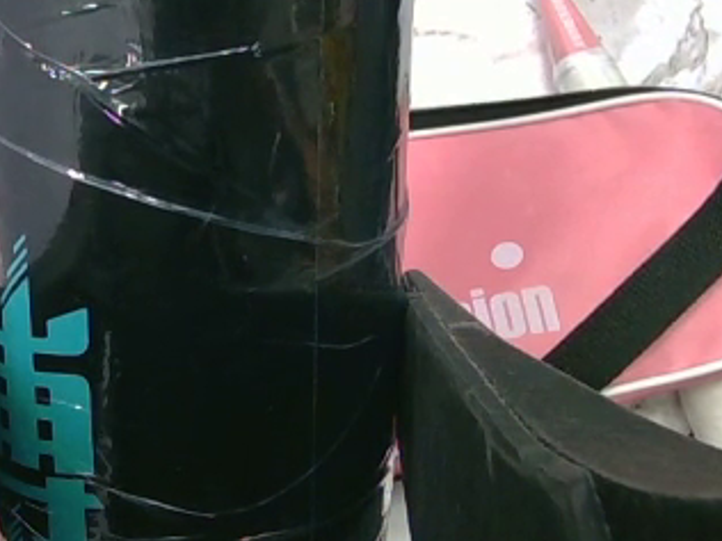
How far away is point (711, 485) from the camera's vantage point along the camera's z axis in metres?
0.069

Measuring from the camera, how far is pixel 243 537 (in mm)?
115

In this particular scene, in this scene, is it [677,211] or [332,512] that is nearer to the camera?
[332,512]

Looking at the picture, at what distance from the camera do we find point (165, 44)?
0.095 metres

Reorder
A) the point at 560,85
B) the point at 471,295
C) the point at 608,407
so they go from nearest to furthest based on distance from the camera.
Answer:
the point at 608,407
the point at 471,295
the point at 560,85

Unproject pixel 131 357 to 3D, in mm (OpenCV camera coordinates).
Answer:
(-27, 10, 105)

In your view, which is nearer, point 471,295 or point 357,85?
point 357,85

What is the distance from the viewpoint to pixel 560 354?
0.292m

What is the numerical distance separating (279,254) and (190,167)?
15 mm

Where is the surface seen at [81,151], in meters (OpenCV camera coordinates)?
(-0.032, -0.013, 0.099)

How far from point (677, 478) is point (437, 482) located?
0.049m

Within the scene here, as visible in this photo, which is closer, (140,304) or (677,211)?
(140,304)

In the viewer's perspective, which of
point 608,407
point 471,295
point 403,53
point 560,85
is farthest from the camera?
point 560,85

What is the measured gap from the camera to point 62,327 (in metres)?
0.105

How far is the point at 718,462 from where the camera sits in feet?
0.255

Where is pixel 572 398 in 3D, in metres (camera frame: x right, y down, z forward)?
(0.021, 0.013, 0.096)

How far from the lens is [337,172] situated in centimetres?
10.9

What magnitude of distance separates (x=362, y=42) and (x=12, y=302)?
5.4 cm

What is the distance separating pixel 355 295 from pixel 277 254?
14 mm

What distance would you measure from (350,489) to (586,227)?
0.204 metres

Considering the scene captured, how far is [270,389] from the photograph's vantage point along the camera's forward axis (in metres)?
0.111

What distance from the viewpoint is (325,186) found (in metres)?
0.108

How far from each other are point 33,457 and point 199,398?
0.025m
